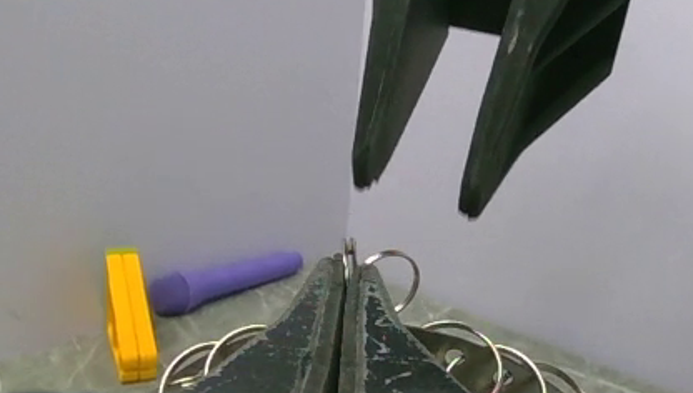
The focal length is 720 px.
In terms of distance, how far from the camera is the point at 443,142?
93.4cm

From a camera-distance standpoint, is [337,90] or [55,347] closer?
[55,347]

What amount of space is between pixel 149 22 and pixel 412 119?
365 mm

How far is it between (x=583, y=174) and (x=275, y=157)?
386 millimetres

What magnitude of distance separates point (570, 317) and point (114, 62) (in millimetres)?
588

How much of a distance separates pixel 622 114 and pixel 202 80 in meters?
0.47

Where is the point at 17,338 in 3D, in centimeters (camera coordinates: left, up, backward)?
(32.9, -14.3, -73.6)

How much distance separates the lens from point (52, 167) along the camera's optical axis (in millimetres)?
722

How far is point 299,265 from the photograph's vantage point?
3.274ft

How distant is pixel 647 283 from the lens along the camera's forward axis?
78.0 centimetres

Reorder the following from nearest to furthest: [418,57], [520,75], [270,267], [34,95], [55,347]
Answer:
[520,75]
[418,57]
[34,95]
[55,347]
[270,267]

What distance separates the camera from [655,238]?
766 millimetres

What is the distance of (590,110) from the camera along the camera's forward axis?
2.601 ft

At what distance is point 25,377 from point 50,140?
22.9 cm

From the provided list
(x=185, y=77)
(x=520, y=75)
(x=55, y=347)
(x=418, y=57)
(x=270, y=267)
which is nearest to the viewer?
(x=520, y=75)

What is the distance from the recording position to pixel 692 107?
0.72m

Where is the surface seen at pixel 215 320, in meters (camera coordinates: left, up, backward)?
(0.150, -0.143, -0.841)

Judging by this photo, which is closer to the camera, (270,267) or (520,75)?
(520,75)

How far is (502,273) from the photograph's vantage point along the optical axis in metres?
0.90

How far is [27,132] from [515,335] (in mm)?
586

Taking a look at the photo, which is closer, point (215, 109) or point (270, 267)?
point (215, 109)

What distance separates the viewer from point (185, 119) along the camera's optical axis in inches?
32.48

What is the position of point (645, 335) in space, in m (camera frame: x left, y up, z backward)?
(-0.337, -0.156, -0.792)
